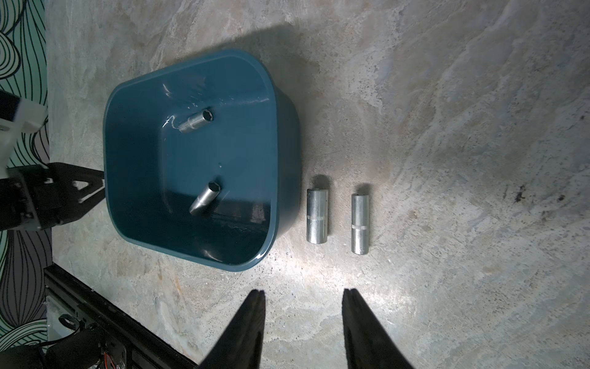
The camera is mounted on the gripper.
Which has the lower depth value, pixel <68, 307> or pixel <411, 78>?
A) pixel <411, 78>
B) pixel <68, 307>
A)
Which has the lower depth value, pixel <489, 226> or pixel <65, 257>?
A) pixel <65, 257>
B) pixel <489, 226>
B)
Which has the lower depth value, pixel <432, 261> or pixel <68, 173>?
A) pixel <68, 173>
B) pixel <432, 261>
B)
